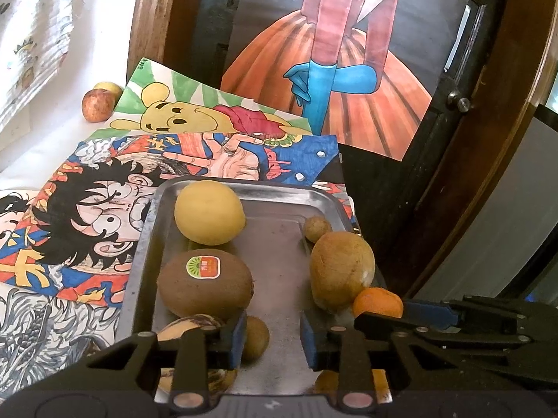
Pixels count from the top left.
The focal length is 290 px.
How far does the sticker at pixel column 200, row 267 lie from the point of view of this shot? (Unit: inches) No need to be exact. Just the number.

7

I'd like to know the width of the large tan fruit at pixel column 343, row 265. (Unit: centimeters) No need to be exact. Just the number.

5

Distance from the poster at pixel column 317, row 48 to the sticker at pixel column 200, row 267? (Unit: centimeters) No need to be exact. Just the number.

70

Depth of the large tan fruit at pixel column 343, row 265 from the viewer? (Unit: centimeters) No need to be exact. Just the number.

20

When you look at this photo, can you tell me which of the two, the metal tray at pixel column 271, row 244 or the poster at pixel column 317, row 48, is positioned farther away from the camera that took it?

poster

